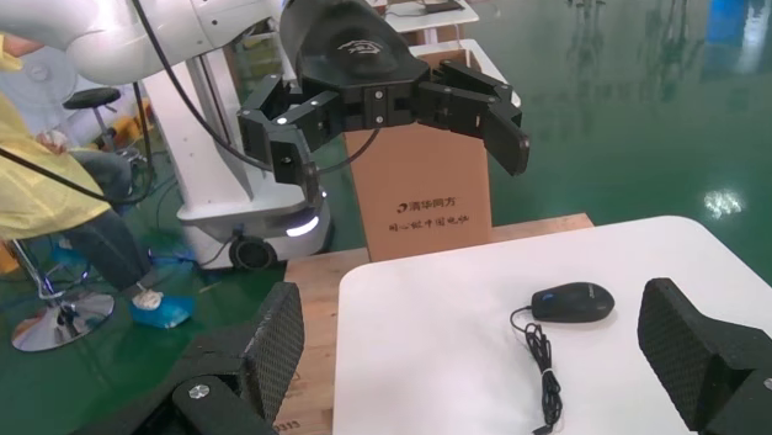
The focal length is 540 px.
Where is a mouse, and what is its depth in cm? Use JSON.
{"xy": [573, 301], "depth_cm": 68.4}
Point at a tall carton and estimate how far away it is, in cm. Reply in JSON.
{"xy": [422, 195], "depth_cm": 155.2}
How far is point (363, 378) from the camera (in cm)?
62.6
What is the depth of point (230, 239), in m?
2.197
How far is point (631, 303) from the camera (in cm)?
70.8
